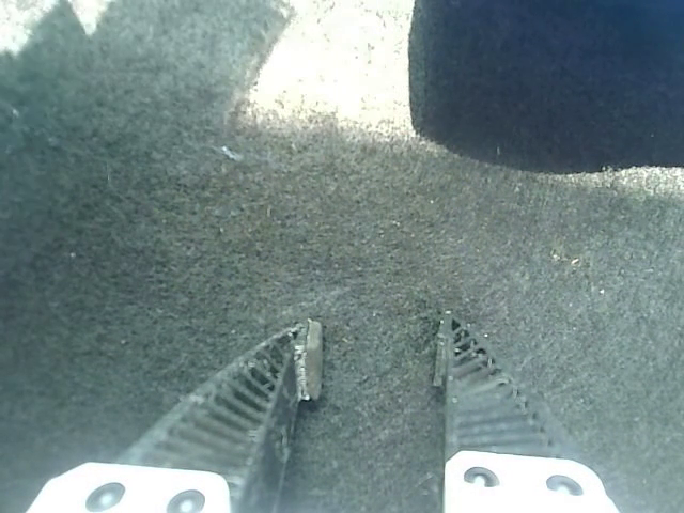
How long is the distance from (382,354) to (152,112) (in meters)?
0.09

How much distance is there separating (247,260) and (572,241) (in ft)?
0.31

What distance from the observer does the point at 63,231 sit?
126 millimetres

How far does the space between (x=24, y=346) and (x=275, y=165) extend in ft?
0.26

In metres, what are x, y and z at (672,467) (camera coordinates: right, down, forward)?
(0.099, 0.064, 0.142)

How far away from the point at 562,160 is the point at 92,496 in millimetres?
141

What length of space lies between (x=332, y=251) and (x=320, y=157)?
1.05 inches

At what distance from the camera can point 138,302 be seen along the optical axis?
0.13 meters

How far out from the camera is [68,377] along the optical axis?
0.403ft

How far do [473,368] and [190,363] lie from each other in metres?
0.07

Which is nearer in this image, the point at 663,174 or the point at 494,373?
the point at 494,373

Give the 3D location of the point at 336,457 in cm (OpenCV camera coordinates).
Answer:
(0.0, 5.7, 13.3)

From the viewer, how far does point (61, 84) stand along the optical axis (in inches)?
5.06

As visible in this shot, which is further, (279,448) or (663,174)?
(663,174)

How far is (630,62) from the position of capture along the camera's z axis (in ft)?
0.42

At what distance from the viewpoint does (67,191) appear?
12.7cm

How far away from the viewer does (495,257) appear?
143 mm

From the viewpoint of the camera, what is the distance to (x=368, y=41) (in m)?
0.14

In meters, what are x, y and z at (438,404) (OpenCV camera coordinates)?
(0.029, 0.044, 0.138)

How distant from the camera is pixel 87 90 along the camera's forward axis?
130mm
